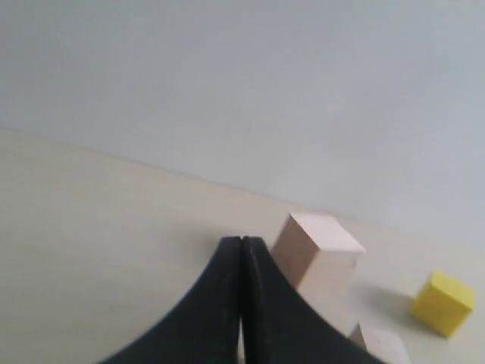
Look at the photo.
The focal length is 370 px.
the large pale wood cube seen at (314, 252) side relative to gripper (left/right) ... right
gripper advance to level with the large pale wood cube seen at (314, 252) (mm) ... 297
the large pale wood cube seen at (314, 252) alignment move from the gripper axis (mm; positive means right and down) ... 89, 193
